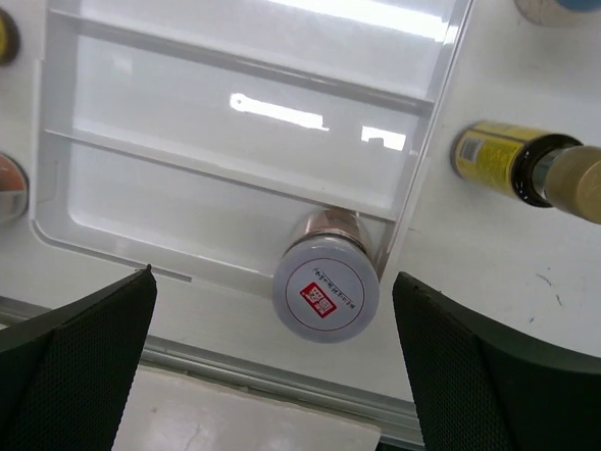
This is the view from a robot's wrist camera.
Along the camera's viewing axis, the spot at (0,84) is 12in out.
The depth of the spot at (86,79) is 12in.
The extra depth of the spot at (482,45) over the spot at (440,328) is 7in.
For the spot at (422,147) versus the spot at (369,365), closer to the camera is the spot at (422,147).
From the look of it, the spot at (383,356) is 14in from the camera.
Measured in 3D, the distance from the spot at (422,147) to the spot at (86,79) is 10in.
